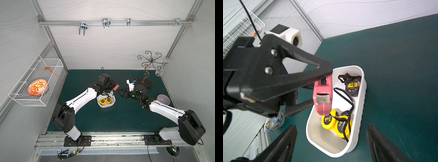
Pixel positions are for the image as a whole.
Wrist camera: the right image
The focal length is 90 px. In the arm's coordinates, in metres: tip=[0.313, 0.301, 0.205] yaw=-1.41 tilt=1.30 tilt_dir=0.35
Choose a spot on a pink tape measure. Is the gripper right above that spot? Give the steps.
Pink tape measure: at (322, 96)
Where the gripper would land: (376, 156)
Error right in the picture ~ 0.004 m
Error up in the picture ~ 0.024 m
Picture right, in the arm's axes = (cos(yaw), sin(yaw)) = (cos(-1.41), sin(-1.41)) = (0.160, -0.987)
Picture up, in the arm's axes = (-sin(yaw), cos(yaw)) = (0.987, 0.160)
Move = error right * picture right + error up * picture up = 0.004 * (0.160, -0.987) + 0.024 * (0.987, 0.160) = (0.024, 0.000) m
Goal = tip + move = (0.313, 0.301) + (0.024, 0.000) = (0.337, 0.301) m
Distance to move = sqrt(0.024**2 + 0.000**2) = 0.024 m
Lined up (within 0.02 m)? 0.024 >= 0.02, so no
